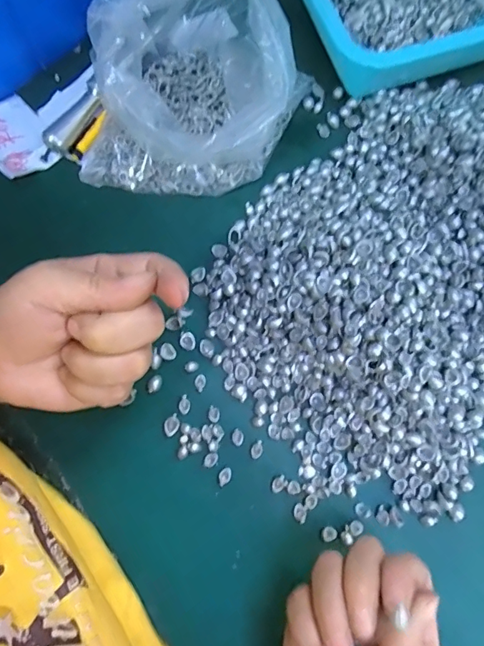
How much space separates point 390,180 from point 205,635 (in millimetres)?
348

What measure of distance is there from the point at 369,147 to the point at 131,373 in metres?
0.27

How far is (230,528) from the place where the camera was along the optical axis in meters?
0.31

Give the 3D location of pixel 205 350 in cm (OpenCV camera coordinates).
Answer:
(-2.7, 2.0, 33.6)

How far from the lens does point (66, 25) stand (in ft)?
1.39

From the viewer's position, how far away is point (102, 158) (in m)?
0.36

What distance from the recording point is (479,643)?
296 millimetres

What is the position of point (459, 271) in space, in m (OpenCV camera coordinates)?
(0.159, -0.038, 0.329)

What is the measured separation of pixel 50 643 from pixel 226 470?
0.14m

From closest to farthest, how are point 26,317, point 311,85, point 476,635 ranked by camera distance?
point 26,317, point 476,635, point 311,85

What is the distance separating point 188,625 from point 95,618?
0.09m

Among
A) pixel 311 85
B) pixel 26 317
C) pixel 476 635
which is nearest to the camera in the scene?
pixel 26 317

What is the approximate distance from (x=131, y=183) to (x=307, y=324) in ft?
0.60

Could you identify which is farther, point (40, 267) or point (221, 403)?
point (221, 403)

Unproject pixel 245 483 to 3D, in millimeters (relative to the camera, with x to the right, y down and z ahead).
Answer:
(2, 111, 318)

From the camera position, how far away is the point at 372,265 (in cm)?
31.3

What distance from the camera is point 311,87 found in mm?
385

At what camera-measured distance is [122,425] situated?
0.33m

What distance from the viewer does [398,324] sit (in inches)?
12.08

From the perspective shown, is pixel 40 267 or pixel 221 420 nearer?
pixel 40 267

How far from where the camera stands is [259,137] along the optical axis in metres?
0.31

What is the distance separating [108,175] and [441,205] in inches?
10.29

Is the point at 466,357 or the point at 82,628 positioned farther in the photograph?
the point at 466,357
